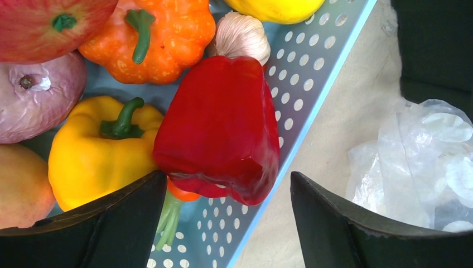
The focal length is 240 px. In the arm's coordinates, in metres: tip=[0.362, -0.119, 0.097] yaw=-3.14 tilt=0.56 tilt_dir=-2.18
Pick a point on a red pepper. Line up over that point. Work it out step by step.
Red pepper: at (216, 153)
Where the gripper would land: (227, 174)
Gap right in the picture ≈ -0.012 m
Gap up in the picture ≈ 0.026 m
Picture right, in the arm's axes = (cos(yaw), sin(yaw)) = (cos(-3.14), sin(-3.14)) = (-1.000, -0.002)
Picture up, in the arm's axes = (-sin(yaw), cos(yaw)) = (0.002, -1.000)
Move = gap right · picture right + gap up · picture up = -0.012 · (-1.000, -0.002) + 0.026 · (0.002, -1.000) = (0.012, -0.026) m
Goal = tip + move = (0.362, -0.119) + (0.012, -0.026) = (0.374, -0.145) m
Distance to move = √(0.012² + (-0.026)²) = 0.029 m
Lined up before the move (within 0.02 m)? 0.029 ≥ 0.02, so no
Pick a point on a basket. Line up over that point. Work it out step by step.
Basket: at (310, 44)
Where the gripper would land: (227, 174)
Gap right in the picture ≈ 0.070 m
Gap up in the picture ≈ 0.074 m
Picture right, in the arm's axes = (cos(yaw), sin(yaw)) = (cos(-3.14), sin(-3.14)) = (-1.000, -0.002)
Picture up, in the arm's axes = (-sin(yaw), cos(yaw)) = (0.002, -1.000)
Move = gap right · picture right + gap up · picture up = 0.070 · (-1.000, -0.002) + 0.074 · (0.002, -1.000) = (-0.070, -0.074) m
Goal = tip + move = (0.362, -0.119) + (-0.070, -0.074) = (0.292, -0.193) m
Distance to move = √((-0.070)² + (-0.074)²) = 0.102 m
Lined up before the move (within 0.02 m)? 0.102 ≥ 0.02, so no
